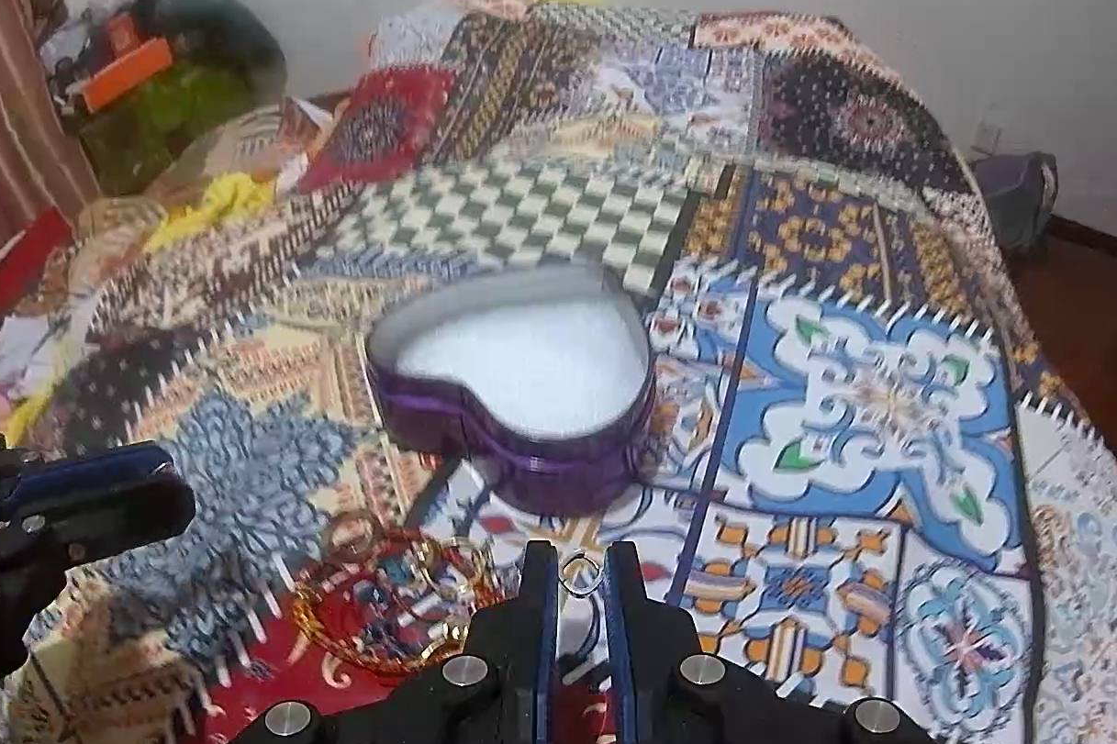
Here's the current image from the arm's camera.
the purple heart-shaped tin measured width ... 9 centimetres
